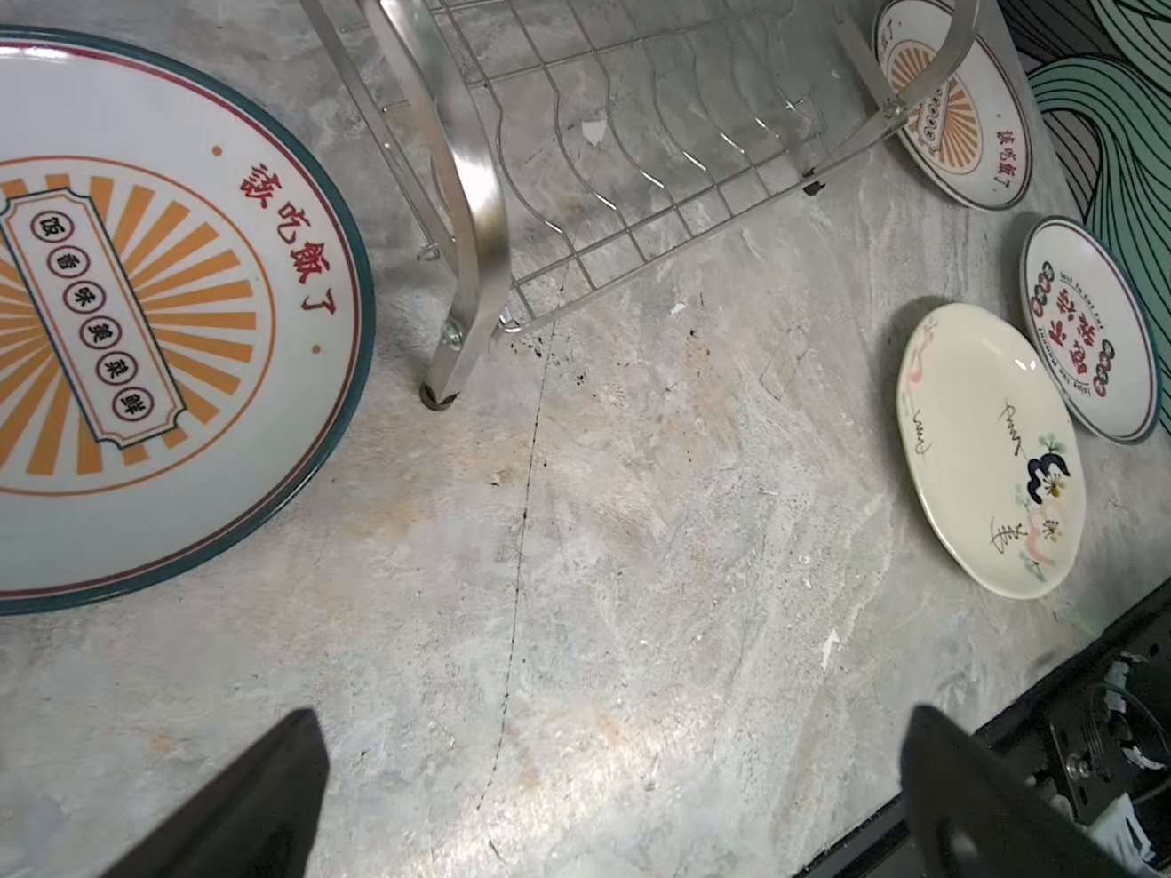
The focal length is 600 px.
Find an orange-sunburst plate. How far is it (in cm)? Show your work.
Position in the image: (59, 314)
Edge pixels: (73, 35), (73, 602)
Apparent size = 602 - 35 = 567 px
Actual size ~ 20.0 cm
Distance = focal length * actual size / apparent size = 600 * 20.0 / 567 = 21.2 cm
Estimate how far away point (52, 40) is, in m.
0.23
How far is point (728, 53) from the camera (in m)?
0.43
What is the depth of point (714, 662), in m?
0.31
